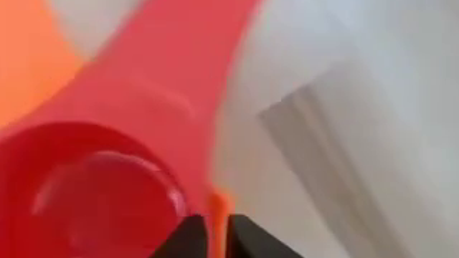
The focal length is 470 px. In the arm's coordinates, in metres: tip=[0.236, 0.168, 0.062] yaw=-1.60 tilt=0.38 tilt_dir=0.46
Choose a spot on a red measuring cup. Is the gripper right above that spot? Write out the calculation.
Red measuring cup: pixel (73, 218)
Spot straight below the gripper: (232, 197)
Offset right in the picture ≈ -0.054 m
Offset up in the picture ≈ -0.006 m
Picture right, in the arm's axes = (cos(yaw), sin(yaw)) = (cos(-1.60), sin(-1.60)) = (-0.029, -1.000)
Picture up, in the arm's axes = (-sin(yaw), cos(yaw)) = (1.000, -0.029)
Move = offset right × picture right + offset up × picture up = -0.054 × (-0.029, -1.000) + (-0.006) × (1.000, -0.029) = (-0.004, 0.054) m
New position = tip + move = (0.236, 0.168) + (-0.004, 0.054) = (0.232, 0.222) m
Length of the move = √((-0.004)² + 0.054²) = 0.054 m
Lined up (within 0.02 m)? 0.054 ≥ 0.02, so no
